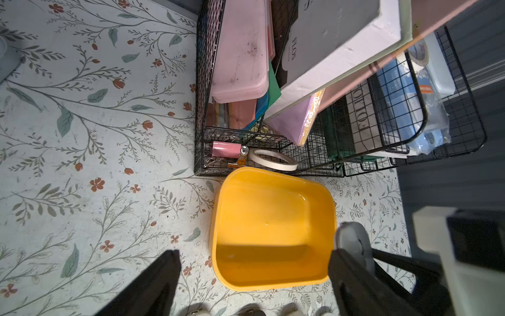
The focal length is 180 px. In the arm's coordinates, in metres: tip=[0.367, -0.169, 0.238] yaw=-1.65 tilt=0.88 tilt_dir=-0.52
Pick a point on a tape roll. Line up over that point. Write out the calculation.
Tape roll: pixel (290, 166)
Where the gripper would land: (187, 230)
Error right in the picture ≈ 0.143 m
Error up in the picture ≈ 0.096 m
Picture right, in the arm's axes = (cos(yaw), sin(yaw)) = (cos(-1.65), sin(-1.65)) = (-0.079, -0.997)
Picture up, in the arm's axes = (-sin(yaw), cos(yaw)) = (0.997, -0.079)
Move = error right * picture right + error up * picture up = 0.143 * (-0.079, -0.997) + 0.096 * (0.997, -0.079) = (0.084, -0.150) m
New position = tip + move = (0.367, -0.169) + (0.084, -0.150) = (0.451, -0.319) m
Distance to move = sqrt(0.084^2 + (-0.150)^2) = 0.172 m
Already lined up (within 0.02 m)? 0.172 >= 0.02, so no
